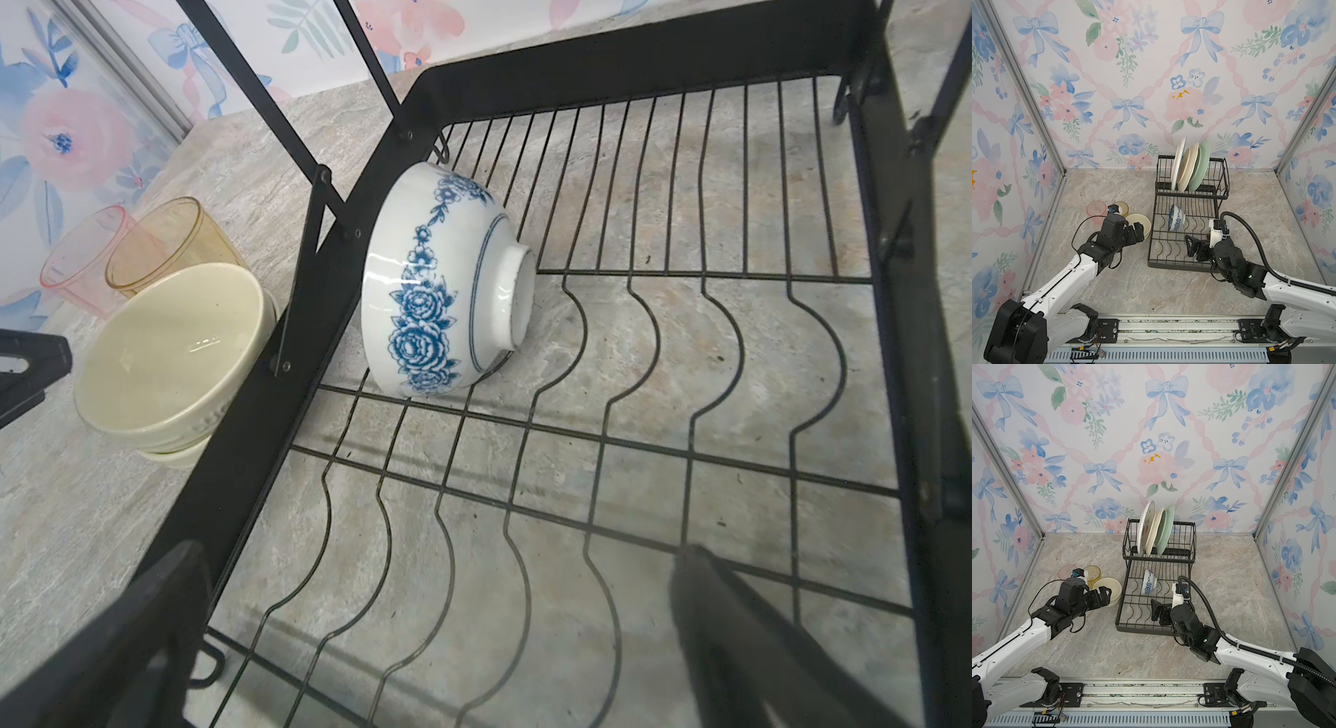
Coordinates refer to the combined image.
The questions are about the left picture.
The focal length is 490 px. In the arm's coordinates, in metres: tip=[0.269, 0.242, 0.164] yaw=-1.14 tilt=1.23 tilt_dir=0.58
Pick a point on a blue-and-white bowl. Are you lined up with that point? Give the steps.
Blue-and-white bowl: pixel (438, 289)
Going straight down, the gripper lands at: (577, 668)
Error right in the image: about -0.017 m
Error up in the image: about 0.111 m
Image right, in the arm's axes = (cos(yaw), sin(yaw)) = (cos(-1.14), sin(-1.14)) = (0.418, -0.909)
Image up, in the arm's axes = (-sin(yaw), cos(yaw)) = (0.909, 0.418)
Move = error right * image right + error up * image up = -0.017 * (0.418, -0.909) + 0.111 * (0.909, 0.418) = (0.094, 0.062) m
New position = tip + move = (0.269, 0.242) + (0.094, 0.062) = (0.363, 0.304) m
Length of the move = sqrt(0.094^2 + 0.062^2) = 0.113 m
Lined up (within 0.02 m)? 0.113 >= 0.02, so no
